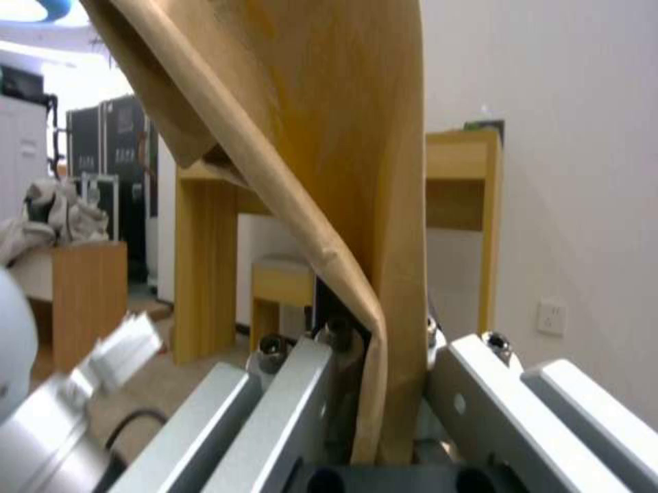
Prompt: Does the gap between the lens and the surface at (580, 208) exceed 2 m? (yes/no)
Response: No

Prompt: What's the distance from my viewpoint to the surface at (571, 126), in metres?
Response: 1.15 m

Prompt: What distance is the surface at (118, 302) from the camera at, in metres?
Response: 1.55 m

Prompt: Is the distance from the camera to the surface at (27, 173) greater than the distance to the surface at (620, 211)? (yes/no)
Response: Yes

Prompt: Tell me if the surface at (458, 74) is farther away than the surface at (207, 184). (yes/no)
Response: No

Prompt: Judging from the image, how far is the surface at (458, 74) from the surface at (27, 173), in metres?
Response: 2.45 m

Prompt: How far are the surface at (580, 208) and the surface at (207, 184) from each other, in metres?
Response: 1.57 m

